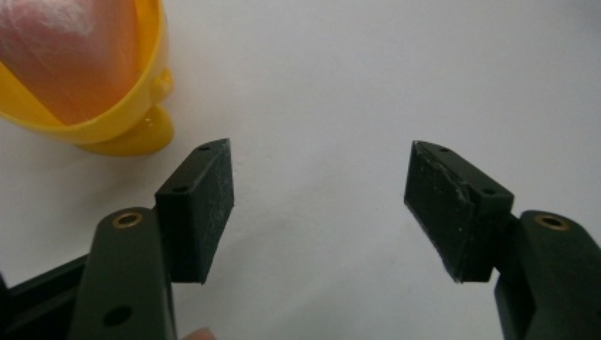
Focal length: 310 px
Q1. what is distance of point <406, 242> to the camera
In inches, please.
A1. I'd say 6.0 inches.

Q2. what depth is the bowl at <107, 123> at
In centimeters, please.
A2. Estimated at 10.8 centimeters.

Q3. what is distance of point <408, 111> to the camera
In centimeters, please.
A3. 19.9 centimeters or so.

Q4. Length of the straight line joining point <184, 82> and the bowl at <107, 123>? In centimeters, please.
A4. 7.9 centimeters

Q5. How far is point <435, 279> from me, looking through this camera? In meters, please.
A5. Roughly 0.147 meters.

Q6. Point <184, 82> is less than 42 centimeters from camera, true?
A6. yep

